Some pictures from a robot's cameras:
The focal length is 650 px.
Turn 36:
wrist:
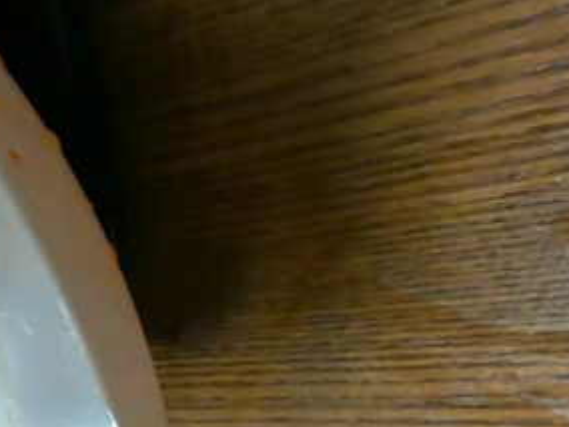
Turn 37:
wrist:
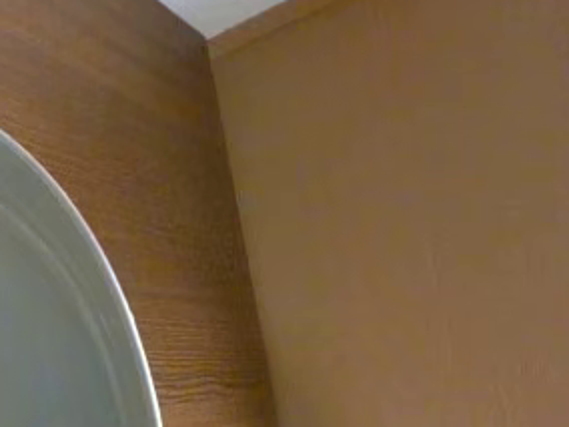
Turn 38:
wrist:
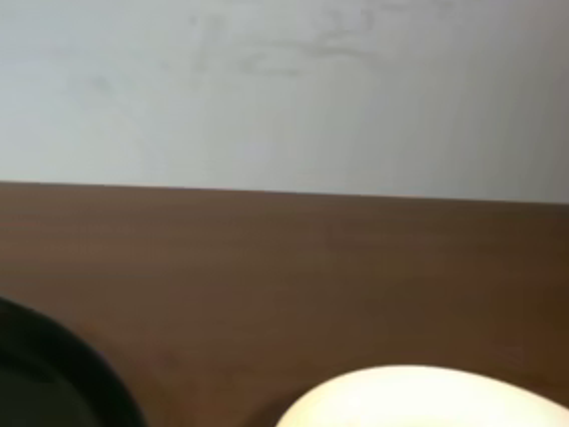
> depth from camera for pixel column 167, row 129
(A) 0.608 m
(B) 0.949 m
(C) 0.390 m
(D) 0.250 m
A
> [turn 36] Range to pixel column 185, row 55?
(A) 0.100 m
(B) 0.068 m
A
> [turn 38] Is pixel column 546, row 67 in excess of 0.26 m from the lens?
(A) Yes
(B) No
A
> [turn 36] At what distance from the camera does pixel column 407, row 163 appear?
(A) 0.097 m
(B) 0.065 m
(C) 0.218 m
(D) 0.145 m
A
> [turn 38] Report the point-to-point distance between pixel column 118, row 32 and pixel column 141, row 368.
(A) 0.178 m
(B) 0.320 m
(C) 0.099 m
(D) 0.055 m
B
